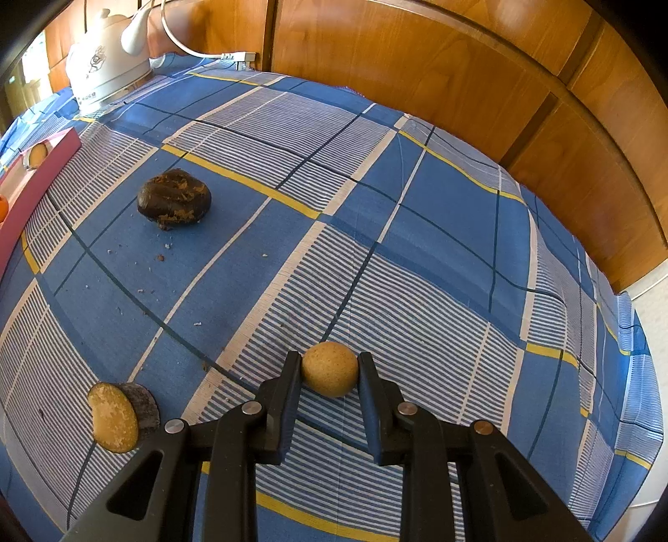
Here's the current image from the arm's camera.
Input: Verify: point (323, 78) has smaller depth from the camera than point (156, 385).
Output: No.
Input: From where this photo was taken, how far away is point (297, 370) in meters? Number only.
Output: 0.105
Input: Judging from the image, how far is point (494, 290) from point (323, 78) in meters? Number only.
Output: 0.350
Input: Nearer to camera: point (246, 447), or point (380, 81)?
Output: point (246, 447)
